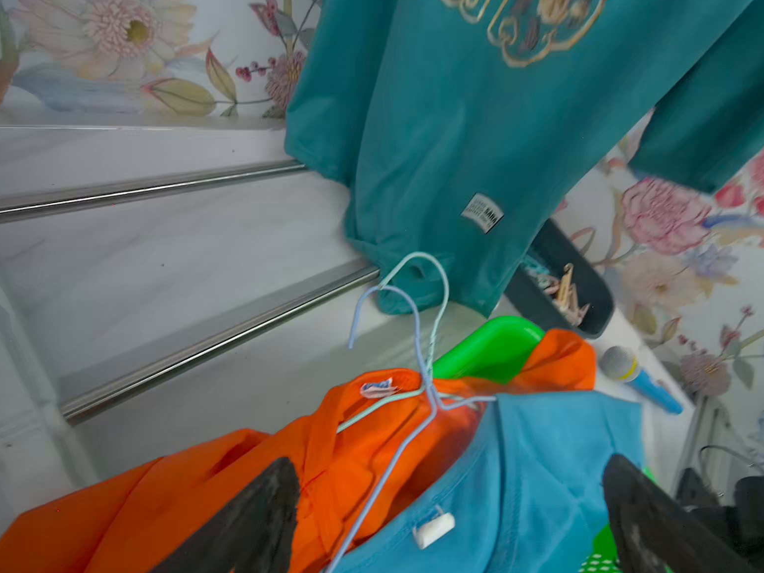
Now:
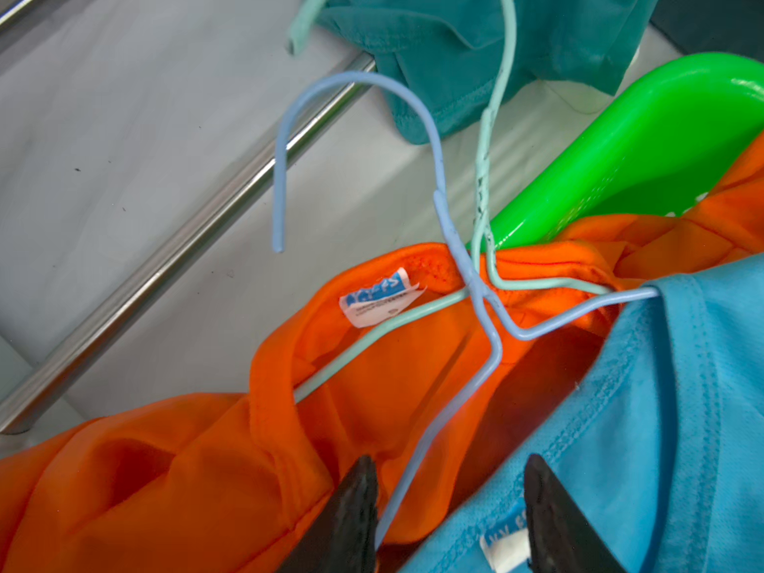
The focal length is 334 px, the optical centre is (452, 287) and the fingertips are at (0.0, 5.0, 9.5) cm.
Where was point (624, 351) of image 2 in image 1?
[484, 432]
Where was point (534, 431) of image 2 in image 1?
[442, 474]
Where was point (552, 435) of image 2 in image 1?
[451, 477]
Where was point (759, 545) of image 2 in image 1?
[538, 530]
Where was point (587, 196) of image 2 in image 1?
[468, 365]
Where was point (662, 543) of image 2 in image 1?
[500, 533]
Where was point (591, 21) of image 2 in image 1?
[480, 287]
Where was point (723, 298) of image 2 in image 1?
[520, 406]
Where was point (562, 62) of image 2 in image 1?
[466, 298]
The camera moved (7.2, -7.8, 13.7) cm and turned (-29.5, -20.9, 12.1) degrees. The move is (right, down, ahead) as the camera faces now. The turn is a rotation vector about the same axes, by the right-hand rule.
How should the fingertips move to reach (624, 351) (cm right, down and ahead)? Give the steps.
Same point in image 1: (484, 432)
Lens distortion: small, but non-square pixels can throw off triangulation
Estimated depth ≈ 12.3 cm
Right of the camera ≈ 6.4 cm
Down from the camera ≈ 2.2 cm
From the fingertips = (right, down, depth) - fingertips = (6.4, 2.2, 12.3) - (0.0, 5.0, 9.5) = (6.4, -2.8, 2.8) cm
Between the fingers? no
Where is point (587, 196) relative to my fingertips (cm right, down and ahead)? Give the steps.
Same point in image 1: (468, 365)
Lens distortion: small, but non-square pixels can throw off triangulation
Estimated depth ≈ 15.1 cm
Right of the camera ≈ 6.1 cm
Down from the camera ≈ -3.9 cm
From the fingertips = (right, down, depth) - fingertips = (6.1, -3.9, 15.1) - (0.0, 5.0, 9.5) = (6.1, -8.9, 5.6) cm
Between the fingers? no
